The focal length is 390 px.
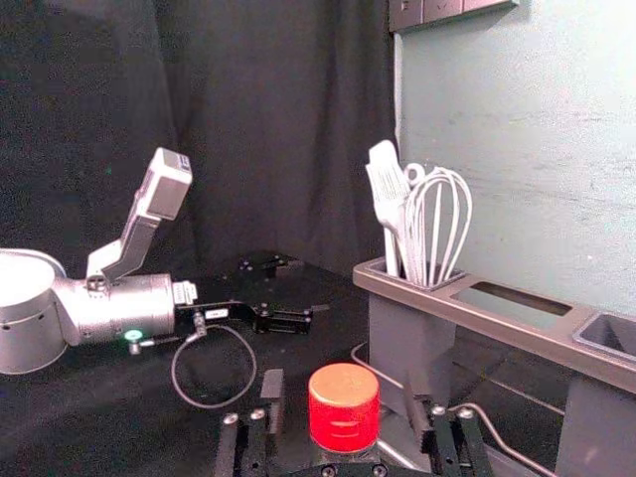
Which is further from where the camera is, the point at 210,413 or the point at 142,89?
the point at 142,89

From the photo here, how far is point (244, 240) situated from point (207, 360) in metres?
0.421

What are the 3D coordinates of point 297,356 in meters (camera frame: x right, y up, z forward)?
(-0.024, -0.146, 0.488)

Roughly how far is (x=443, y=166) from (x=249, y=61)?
464mm

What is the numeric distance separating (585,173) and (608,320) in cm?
54.8

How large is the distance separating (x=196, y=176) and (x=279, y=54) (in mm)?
299

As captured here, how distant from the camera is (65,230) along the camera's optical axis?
0.690 metres

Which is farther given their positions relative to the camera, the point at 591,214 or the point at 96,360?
the point at 591,214

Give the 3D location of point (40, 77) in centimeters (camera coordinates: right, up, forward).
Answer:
(-43.8, 25.7, 61.3)

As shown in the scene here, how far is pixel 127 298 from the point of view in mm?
335

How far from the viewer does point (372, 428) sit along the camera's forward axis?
160mm

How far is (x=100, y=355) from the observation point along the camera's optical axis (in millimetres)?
500

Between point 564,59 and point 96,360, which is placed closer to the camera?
point 96,360

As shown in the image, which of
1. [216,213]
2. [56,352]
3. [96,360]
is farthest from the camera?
[216,213]

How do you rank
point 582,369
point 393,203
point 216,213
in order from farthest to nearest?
point 216,213 > point 393,203 > point 582,369

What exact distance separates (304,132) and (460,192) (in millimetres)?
363

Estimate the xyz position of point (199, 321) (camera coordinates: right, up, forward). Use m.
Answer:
(-0.110, -0.077, 0.365)

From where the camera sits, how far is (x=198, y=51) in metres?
0.720

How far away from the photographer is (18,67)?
59.8 centimetres

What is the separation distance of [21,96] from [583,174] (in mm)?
934

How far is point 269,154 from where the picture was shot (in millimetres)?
841

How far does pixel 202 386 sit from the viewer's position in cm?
43.6

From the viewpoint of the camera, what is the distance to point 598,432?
0.208 meters
